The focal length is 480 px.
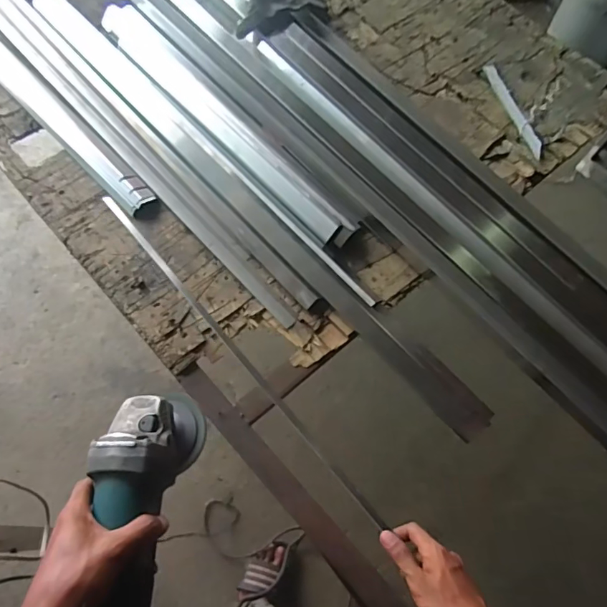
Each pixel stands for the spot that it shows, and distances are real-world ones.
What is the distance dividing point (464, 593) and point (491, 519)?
0.956 meters

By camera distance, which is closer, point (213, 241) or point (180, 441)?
point (180, 441)

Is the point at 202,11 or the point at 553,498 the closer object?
the point at 202,11

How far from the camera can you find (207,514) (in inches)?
50.72

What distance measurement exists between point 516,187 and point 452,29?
35.0cm

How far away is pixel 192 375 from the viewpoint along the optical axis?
660 mm

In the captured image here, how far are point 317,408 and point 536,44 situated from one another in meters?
0.965

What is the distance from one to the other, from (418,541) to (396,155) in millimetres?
585

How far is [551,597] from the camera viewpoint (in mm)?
1152

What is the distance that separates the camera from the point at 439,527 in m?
1.276

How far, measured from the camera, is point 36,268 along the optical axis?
1.587 meters

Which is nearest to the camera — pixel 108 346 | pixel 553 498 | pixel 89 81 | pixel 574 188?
pixel 89 81

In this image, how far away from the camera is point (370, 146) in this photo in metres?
0.834

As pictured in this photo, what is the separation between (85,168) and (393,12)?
0.642m

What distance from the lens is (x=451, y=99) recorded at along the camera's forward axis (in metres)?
0.922

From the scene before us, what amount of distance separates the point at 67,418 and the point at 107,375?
0.583 feet

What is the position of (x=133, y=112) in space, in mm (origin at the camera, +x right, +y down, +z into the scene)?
(-296, -317, 847)

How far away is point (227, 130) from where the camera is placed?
0.834 m

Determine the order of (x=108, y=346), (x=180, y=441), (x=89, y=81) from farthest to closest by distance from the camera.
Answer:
1. (x=108, y=346)
2. (x=89, y=81)
3. (x=180, y=441)

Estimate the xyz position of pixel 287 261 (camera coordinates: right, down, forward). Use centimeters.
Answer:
(-3.0, -5.7, 73.9)

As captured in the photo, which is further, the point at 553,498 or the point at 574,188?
the point at 574,188

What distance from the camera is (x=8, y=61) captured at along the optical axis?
0.885 meters

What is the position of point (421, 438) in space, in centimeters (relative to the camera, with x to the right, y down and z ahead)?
(32.8, 39.6, 135.6)
